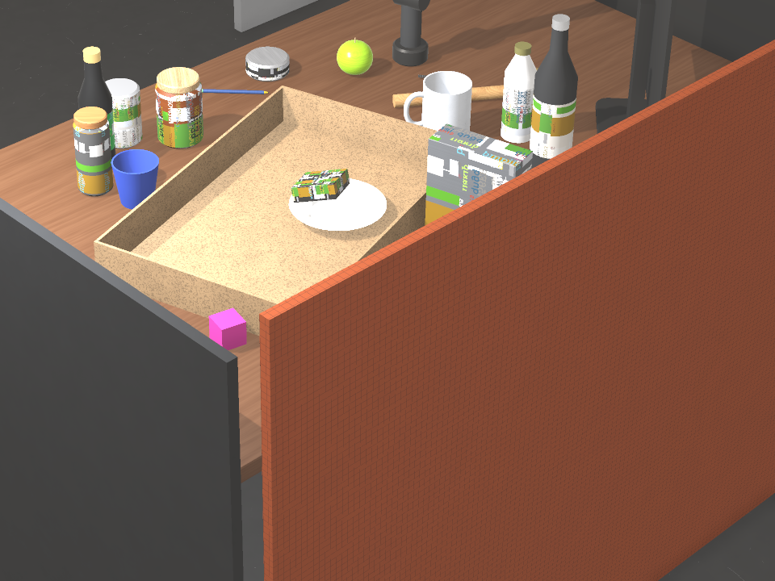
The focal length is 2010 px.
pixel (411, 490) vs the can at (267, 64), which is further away The can at (267, 64).
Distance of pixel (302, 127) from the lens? 3.73 meters.
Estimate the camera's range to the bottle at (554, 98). 3.52 meters.
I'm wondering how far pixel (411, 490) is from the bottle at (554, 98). 0.81 meters.
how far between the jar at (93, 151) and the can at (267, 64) 0.52 meters.
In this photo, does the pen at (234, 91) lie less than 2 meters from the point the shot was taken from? No.
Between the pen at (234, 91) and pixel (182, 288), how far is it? 0.71 meters.
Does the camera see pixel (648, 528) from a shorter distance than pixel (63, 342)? No.
